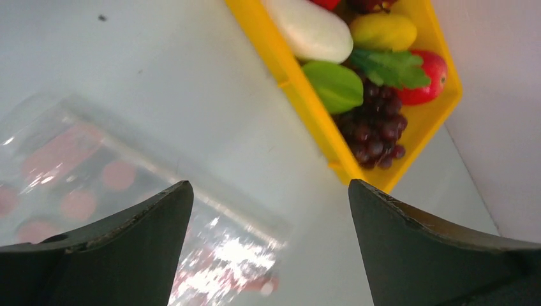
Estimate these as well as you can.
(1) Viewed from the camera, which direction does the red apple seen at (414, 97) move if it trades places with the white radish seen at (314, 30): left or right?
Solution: left
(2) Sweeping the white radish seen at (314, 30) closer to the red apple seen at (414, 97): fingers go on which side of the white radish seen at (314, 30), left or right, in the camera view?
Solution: left
